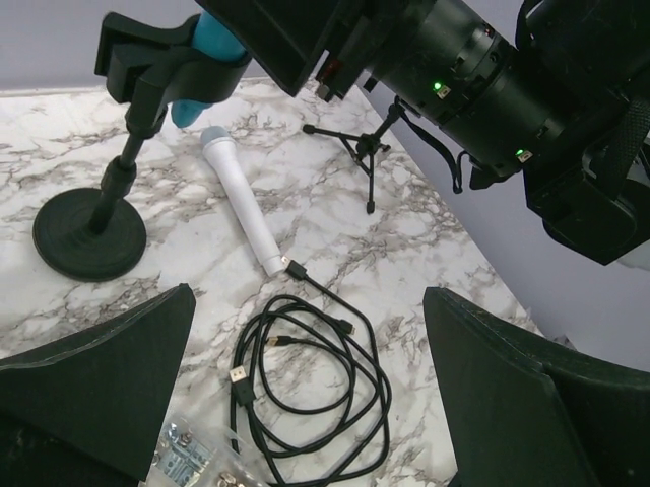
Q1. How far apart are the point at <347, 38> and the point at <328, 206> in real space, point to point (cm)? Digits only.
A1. 46.8

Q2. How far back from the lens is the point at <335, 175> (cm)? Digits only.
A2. 70.9

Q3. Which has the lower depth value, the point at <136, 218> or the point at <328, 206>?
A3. point at <136, 218>

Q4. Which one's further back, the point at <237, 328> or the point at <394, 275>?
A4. point at <394, 275>

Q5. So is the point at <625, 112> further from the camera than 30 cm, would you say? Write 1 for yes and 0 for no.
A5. 0

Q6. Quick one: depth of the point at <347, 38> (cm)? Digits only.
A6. 19.6

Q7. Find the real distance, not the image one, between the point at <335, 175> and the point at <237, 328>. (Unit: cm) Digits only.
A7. 34.4

